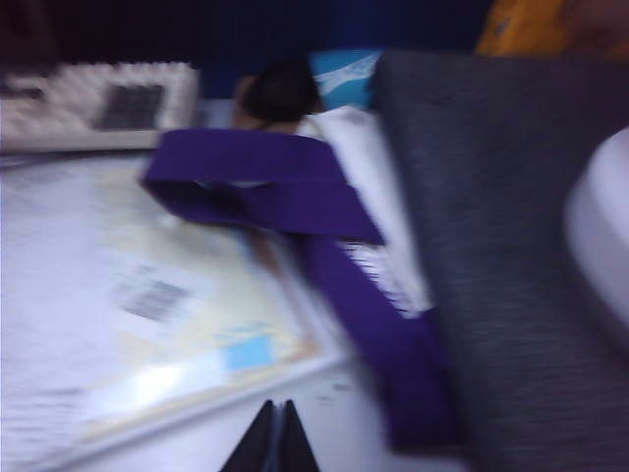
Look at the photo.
The surface at (x=498, y=217) lies at roughly 26 cm from the camera.
The surface at (x=270, y=72) lies at roughly 49 cm from the camera.
The surface at (x=288, y=119) lies at roughly 46 cm from the camera.
The surface at (x=498, y=51) lies at roughly 45 cm from the camera.
The surface at (x=534, y=189) lies at roughly 28 cm from the camera.
The surface at (x=64, y=339) lies at roughly 25 cm from the camera.
Measured from the camera, the surface at (x=504, y=110) is 34 cm away.
The actual distance between the surface at (x=534, y=189) and the surface at (x=64, y=339) is close to 29 cm.
